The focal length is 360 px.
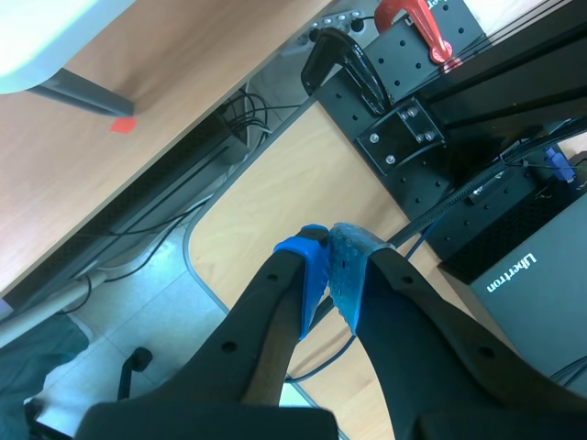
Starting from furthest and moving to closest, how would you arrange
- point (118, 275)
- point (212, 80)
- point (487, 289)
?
1. point (118, 275)
2. point (212, 80)
3. point (487, 289)

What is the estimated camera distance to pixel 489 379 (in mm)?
61

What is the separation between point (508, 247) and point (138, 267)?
1.062 m

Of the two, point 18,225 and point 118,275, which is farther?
point 118,275

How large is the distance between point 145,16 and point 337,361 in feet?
1.503

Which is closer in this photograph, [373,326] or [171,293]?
[373,326]

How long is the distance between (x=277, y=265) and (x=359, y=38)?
1.121 m

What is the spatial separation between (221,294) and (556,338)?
0.359m

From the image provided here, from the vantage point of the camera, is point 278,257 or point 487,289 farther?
point 487,289

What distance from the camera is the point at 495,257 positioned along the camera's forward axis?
14.21 inches

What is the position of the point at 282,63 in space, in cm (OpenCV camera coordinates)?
(-3.9, -48.4, 105.8)

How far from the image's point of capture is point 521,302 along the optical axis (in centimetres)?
35.2

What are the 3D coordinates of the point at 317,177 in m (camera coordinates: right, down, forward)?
(0.025, -0.058, 0.417)

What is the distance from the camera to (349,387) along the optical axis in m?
0.456

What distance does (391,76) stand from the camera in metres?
0.390

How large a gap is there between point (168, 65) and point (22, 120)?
176mm

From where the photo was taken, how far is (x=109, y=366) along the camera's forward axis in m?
1.177

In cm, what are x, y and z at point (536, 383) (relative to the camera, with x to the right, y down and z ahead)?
(4.0, 2.6, 6.0)

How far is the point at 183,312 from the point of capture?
1168mm

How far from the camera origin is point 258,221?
421 millimetres

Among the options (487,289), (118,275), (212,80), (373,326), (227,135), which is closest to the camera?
(373,326)

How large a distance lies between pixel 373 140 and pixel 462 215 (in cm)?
14.0

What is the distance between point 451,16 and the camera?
383 mm
